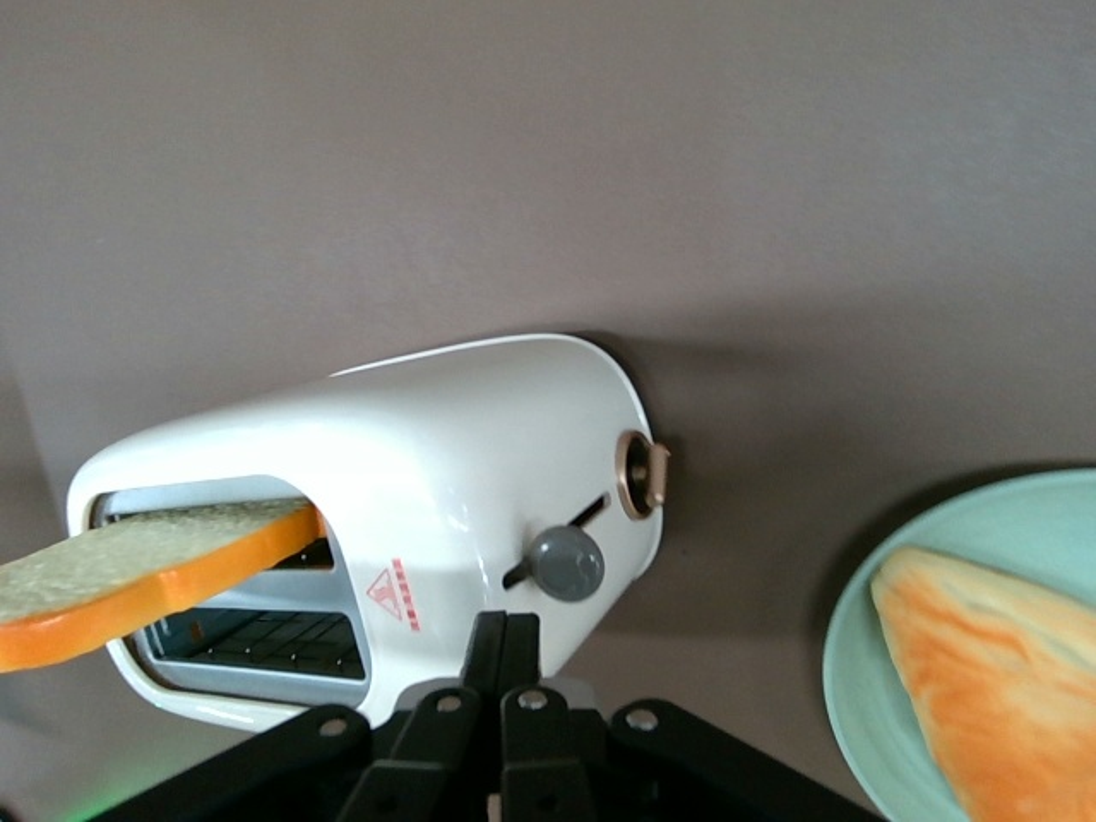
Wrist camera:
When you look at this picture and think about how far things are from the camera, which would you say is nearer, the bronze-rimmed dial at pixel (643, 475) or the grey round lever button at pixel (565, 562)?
the grey round lever button
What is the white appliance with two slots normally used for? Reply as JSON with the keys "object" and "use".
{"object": "toaster", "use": "browning slices of bread with heat"}
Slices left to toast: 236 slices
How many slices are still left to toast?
There are 236 slices left to toast.
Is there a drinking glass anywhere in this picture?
No, there is no drinking glass in the picture.
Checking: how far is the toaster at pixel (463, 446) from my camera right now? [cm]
20 centimeters
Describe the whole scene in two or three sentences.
A white toaster with a grey lever knob sits on a plain greyish-brown surface, with a slice of bread sticking out of one of its slots. To the right, a pale green plate holds another piece of bread with a golden-brown surface. A black gripper reaches in from the bottom edge of the view.
